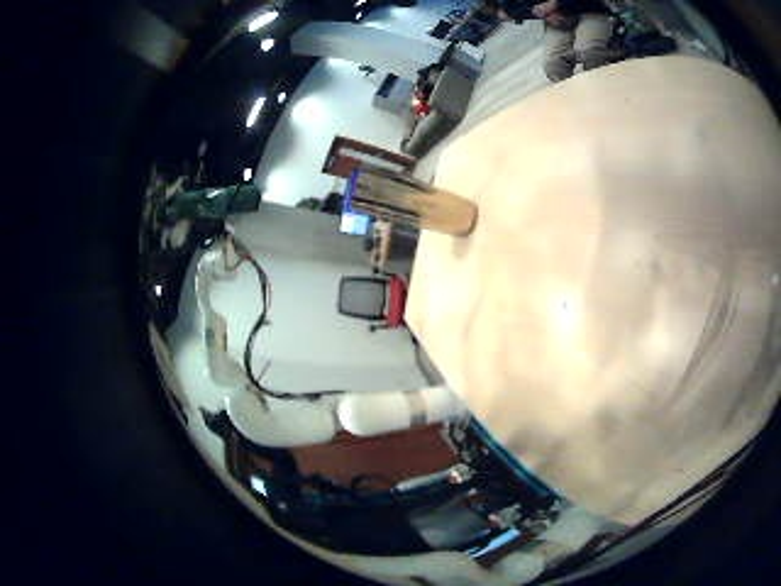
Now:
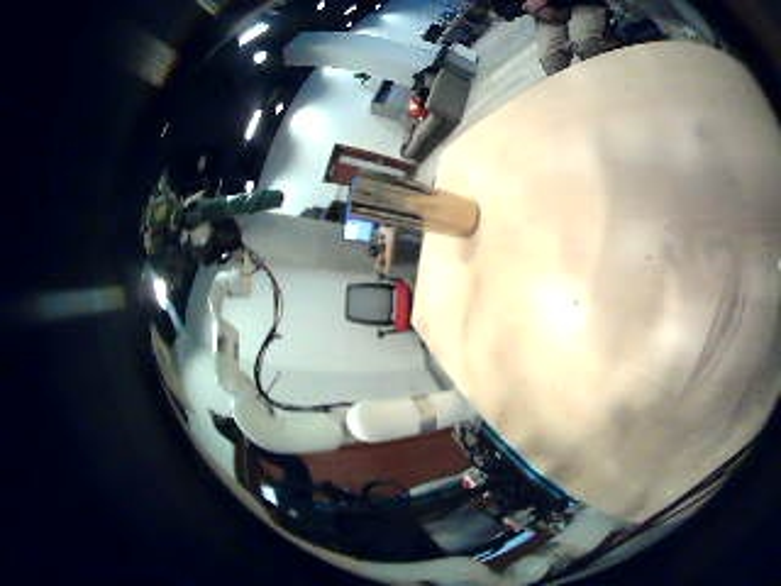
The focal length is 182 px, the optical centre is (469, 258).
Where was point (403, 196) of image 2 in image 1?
[403, 193]
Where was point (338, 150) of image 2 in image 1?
[338, 141]
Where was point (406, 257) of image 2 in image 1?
[401, 252]
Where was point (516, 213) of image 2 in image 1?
[513, 216]
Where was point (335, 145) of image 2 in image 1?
[336, 136]
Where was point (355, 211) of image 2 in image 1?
[353, 205]
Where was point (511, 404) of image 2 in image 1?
[500, 402]
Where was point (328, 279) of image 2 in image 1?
[323, 271]
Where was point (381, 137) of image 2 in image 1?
[382, 131]
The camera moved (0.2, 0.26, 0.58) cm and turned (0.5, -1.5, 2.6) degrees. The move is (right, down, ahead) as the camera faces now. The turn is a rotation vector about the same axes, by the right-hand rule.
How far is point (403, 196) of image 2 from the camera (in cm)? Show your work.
In image 1: (403, 193)
Lens distortion: small
Corrected for the turn = (403, 193) rotated by (-0.5, 1.5, -2.6) degrees = (406, 198)
Parallax in x = 406 - 403 = 3 px, too small to triangulate
Depth by eye ≈ 33.6 cm
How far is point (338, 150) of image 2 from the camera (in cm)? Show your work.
In image 1: (338, 141)
Lens distortion: too large to triangulate
Depth by eye ≈ 304.4 cm
